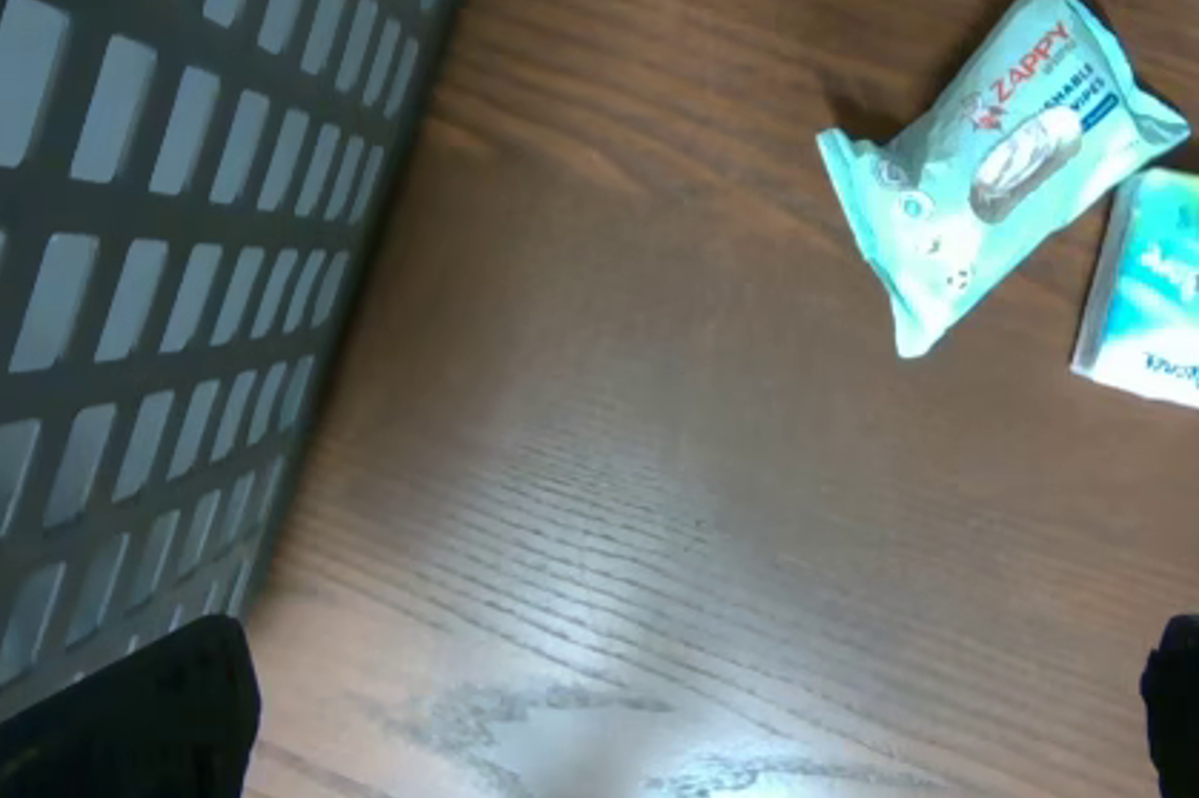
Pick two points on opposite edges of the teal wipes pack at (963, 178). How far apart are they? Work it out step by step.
True size ≈ 10.4 cm
Opposite edges: (862, 251), (1129, 60)
Size in pixels = √((1129 - 862)² + (251 - 60)²) = 328 px
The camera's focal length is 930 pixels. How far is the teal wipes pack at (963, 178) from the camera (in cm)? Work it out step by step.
Distance = focal length · true size / size in pixels = 930 · 10.4 / 328 = 29.5 cm
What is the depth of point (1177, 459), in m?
0.333
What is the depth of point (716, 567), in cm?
34.8
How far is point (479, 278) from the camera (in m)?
0.351
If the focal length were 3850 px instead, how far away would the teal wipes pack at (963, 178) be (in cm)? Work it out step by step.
Distance = focal length · true size / size in pixels = 3850 · 10.4 / 328 = 122.1 cm
